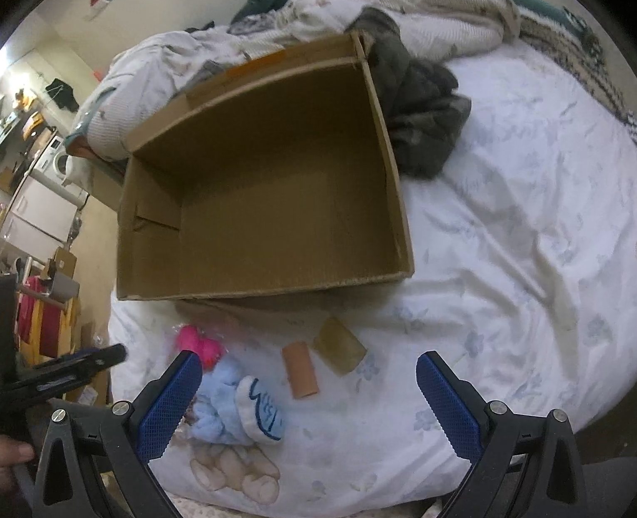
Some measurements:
What is the Euclidean distance between the surface at (185, 241) and the empty open cardboard box @ (271, 191)?

5.5 in

What is the distance between the camera and the surface at (379, 214)?

9.9 in

Along the viewing direction, how far away is the surface at (171, 480)?

7.5 in

